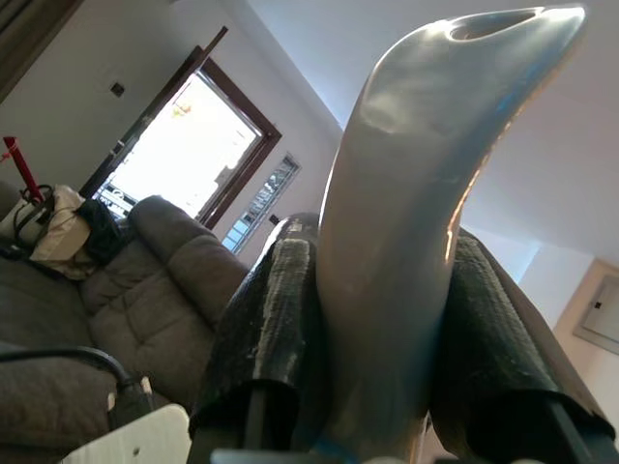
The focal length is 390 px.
the depth at the point at (273, 271) in centimeters? A rough figure will do.
Answer:
6 cm
Given 16 cm, is the point at (329, 448) nearer the camera than that? Write 1 for yes and 0 for no.
Answer:
1
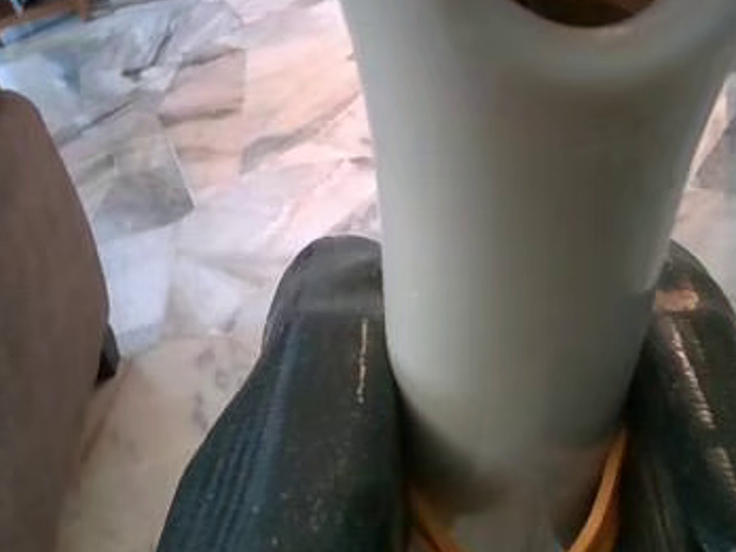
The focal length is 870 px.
the depth at the point at (586, 125) in centimeters? A rough figure will do.
Answer:
6 cm
Given 5 cm, is the point at (407, 502) nearer the camera than that? Write 1 for yes and 0 for no.
Answer:
0
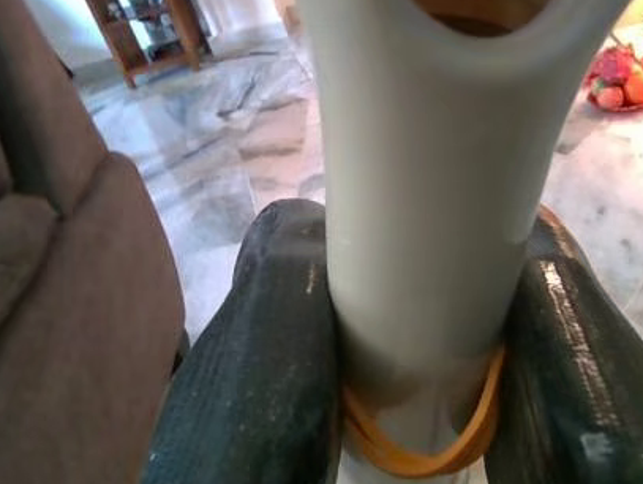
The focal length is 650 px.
the depth at the point at (488, 353) in centimeters? A rough figure will do.
Answer:
7 cm
Given 4 cm, is the point at (196, 353) nearer the camera than that? Write 1 for yes and 0 for no.
Answer:
0
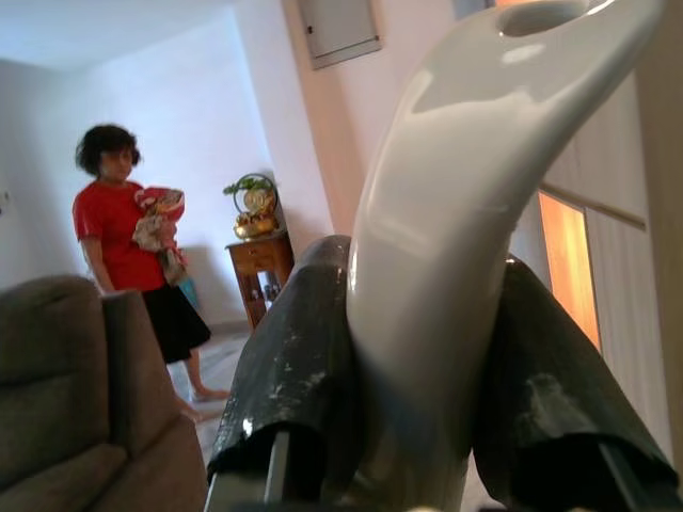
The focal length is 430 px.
the depth at the point at (64, 440) in centimeters? A rough figure will do.
Answer:
93 cm
Given 50 cm, is the point at (73, 413) nearer the camera than that? Write 1 for yes and 0 for no.
Answer:
0
